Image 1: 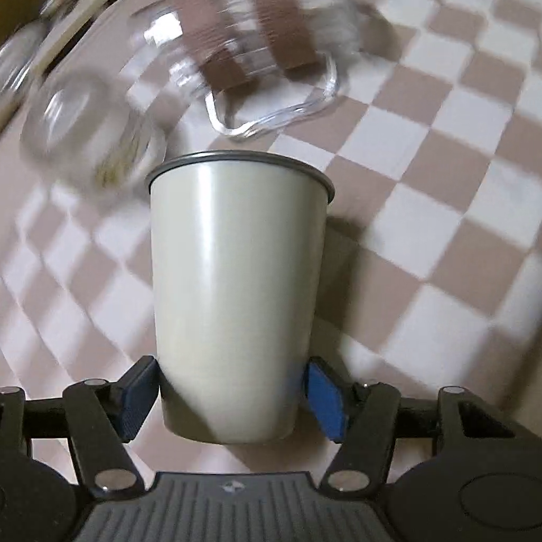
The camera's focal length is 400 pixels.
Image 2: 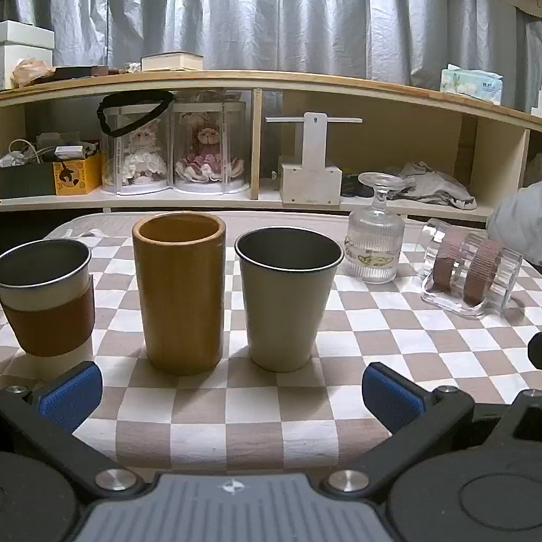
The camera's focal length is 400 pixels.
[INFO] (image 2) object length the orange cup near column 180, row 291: 13.5 cm
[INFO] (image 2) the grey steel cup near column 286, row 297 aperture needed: 6.5 cm
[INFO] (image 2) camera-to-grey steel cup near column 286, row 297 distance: 28.2 cm
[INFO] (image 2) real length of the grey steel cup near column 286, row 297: 12.0 cm
